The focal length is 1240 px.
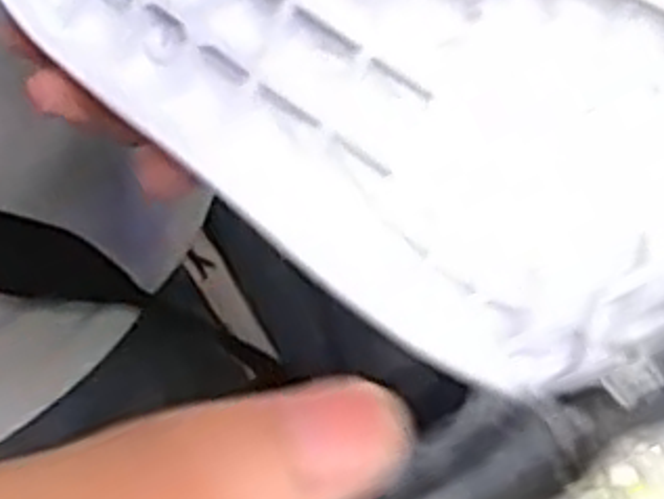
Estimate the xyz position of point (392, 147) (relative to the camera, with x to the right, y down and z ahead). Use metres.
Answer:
(0.012, -0.019, 0.235)

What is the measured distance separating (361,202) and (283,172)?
0.054 ft

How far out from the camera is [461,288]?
23.4cm

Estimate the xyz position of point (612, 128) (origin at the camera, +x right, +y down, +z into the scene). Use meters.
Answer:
(0.049, -0.021, 0.213)

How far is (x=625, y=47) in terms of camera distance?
21.1 cm

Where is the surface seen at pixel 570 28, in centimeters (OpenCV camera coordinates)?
(4.2, -3.9, 21.5)

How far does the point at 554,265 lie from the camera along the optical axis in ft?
0.726

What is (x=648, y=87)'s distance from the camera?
0.686 ft

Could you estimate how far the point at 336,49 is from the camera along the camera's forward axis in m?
0.237

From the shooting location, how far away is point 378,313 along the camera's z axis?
23.4 cm

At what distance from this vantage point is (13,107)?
46.2cm

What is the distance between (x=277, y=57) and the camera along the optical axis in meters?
0.244

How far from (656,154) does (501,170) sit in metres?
0.029

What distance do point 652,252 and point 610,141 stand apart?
21 millimetres

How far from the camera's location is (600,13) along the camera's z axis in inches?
8.34
